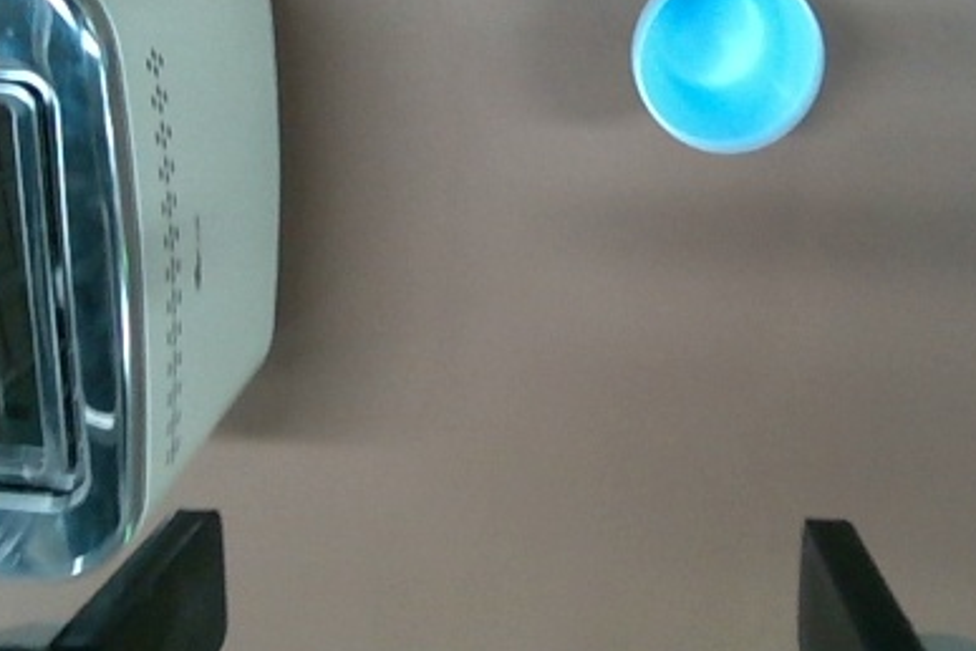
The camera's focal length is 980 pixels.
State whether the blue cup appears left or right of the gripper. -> right
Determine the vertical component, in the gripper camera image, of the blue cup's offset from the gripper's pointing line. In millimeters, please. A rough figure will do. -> 115 millimeters up
